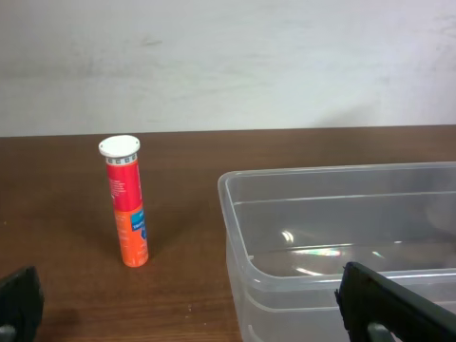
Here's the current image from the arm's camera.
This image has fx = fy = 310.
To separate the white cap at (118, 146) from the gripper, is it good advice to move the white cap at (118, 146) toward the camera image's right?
no
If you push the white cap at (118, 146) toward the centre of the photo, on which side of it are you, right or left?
left
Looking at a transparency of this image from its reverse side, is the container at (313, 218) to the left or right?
left
